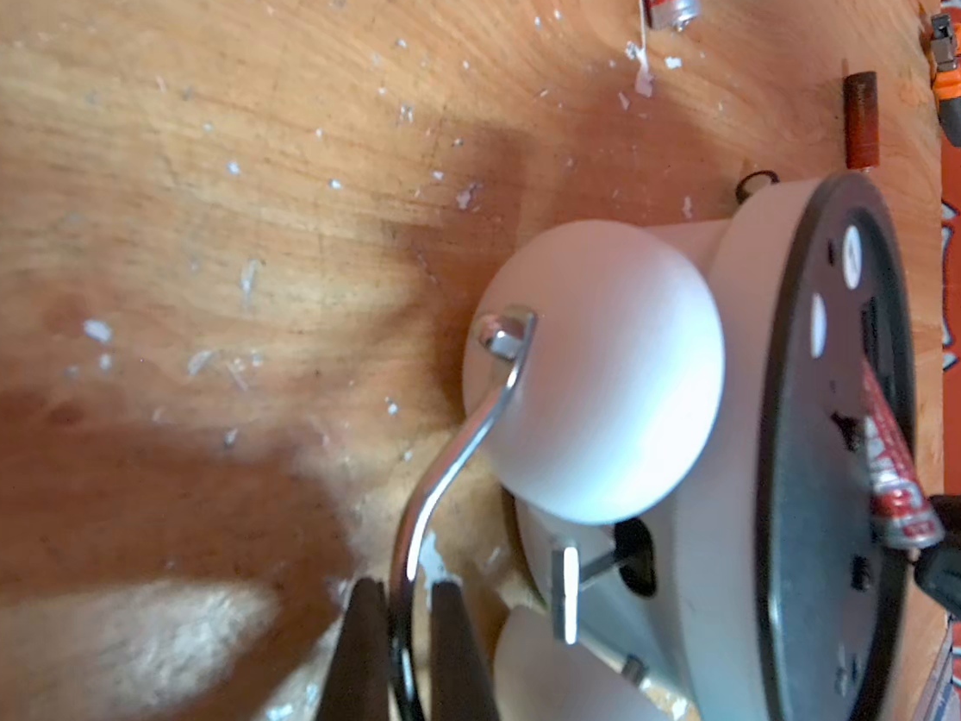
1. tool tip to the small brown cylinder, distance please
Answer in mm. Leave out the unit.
353
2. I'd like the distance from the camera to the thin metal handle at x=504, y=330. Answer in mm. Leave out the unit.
92
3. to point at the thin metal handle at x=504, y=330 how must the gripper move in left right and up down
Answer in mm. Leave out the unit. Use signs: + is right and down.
[12, -40]
